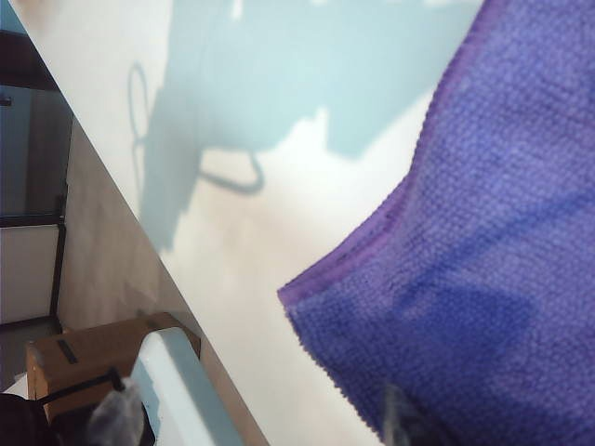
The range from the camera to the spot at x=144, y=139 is 31.0 cm.
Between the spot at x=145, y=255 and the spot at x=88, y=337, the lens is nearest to the spot at x=88, y=337.
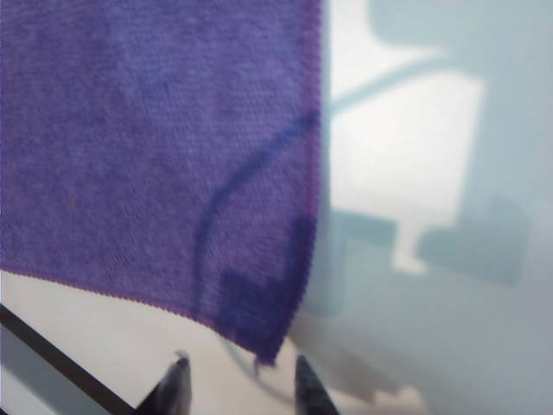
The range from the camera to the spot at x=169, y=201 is 13.2 cm.
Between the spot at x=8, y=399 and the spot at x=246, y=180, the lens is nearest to the spot at x=246, y=180.
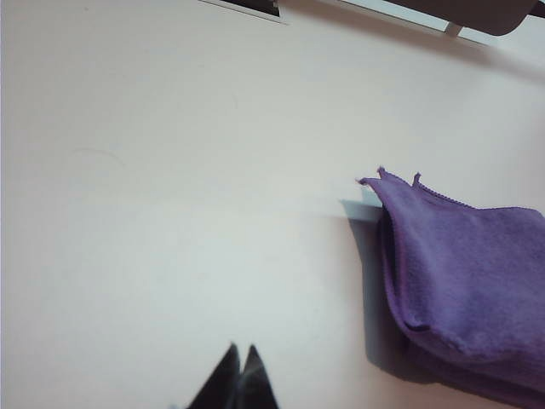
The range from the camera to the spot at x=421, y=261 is 21.4 cm.
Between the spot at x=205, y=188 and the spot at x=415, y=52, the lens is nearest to the spot at x=205, y=188.
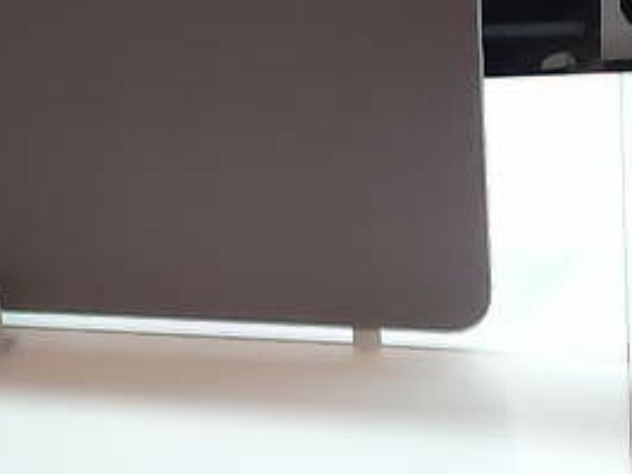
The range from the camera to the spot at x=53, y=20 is 82.2 cm.
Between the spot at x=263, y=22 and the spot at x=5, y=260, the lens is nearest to the spot at x=263, y=22.
